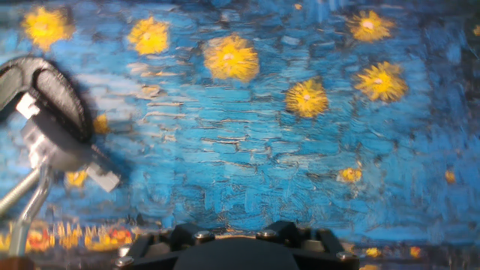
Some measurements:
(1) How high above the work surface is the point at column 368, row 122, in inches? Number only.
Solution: 0.0
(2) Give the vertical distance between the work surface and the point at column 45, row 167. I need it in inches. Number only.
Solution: 3.2
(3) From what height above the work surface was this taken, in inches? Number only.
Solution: 16.6
